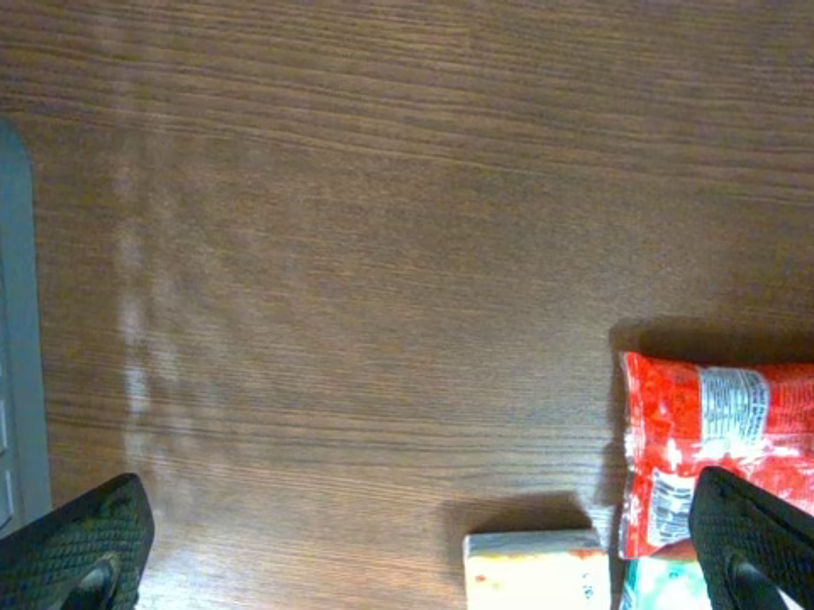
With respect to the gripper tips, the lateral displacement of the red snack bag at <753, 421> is 154 mm to the right.
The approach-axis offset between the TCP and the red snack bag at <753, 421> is 136 mm.
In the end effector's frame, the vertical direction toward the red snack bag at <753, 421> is down.
